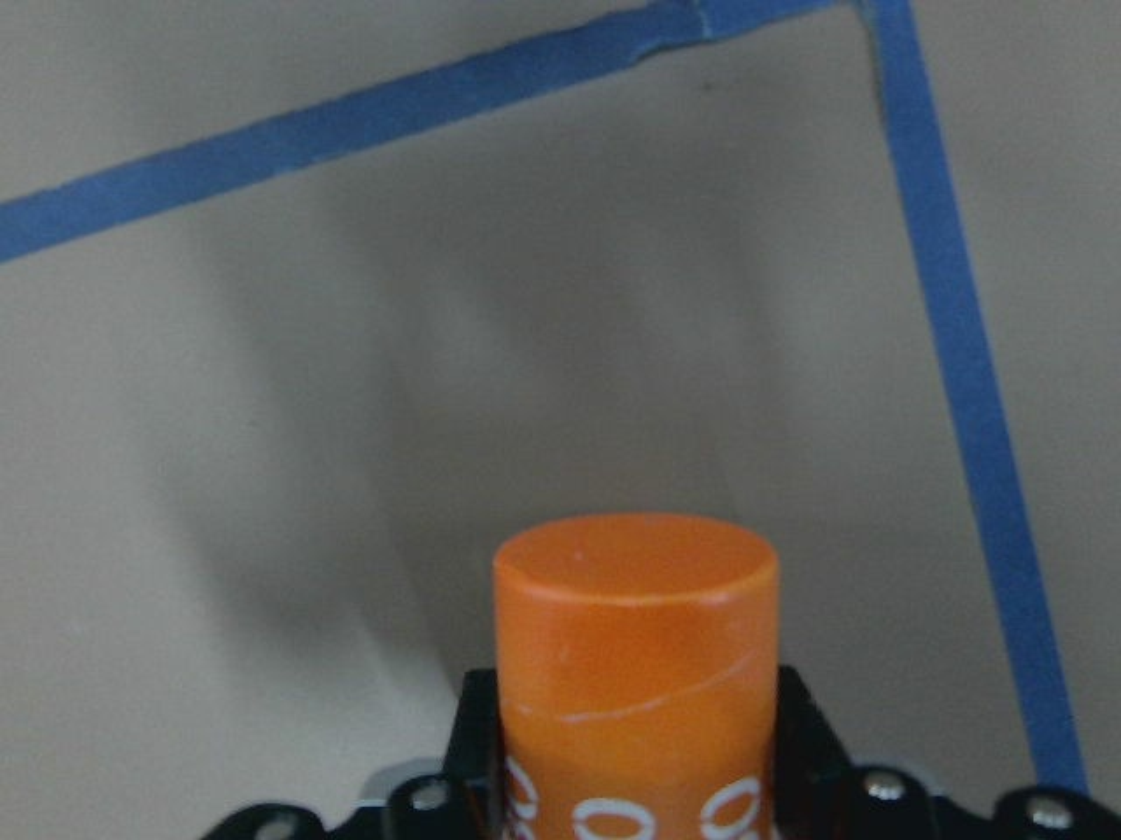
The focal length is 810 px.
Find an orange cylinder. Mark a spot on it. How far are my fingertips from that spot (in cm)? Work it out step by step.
Where the fingertips would meet: pixel (628, 714), depth ≈ 16.0 cm
Orange cylinder: pixel (636, 620), depth ≈ 11.6 cm
Forward = object depth - fingertip depth = 11.6 - 16.0 = -4.4 cm
Right of the fingertips ≈ -0.2 cm
Down from the fingertips ≈ -2.9 cm
Distance = √(forward² + right² + down²) = √((-4.4)² + (-0.2)² + (-2.9)²) = 5.3 cm
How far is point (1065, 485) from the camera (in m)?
0.157
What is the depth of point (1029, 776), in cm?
16.7
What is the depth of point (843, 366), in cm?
15.4
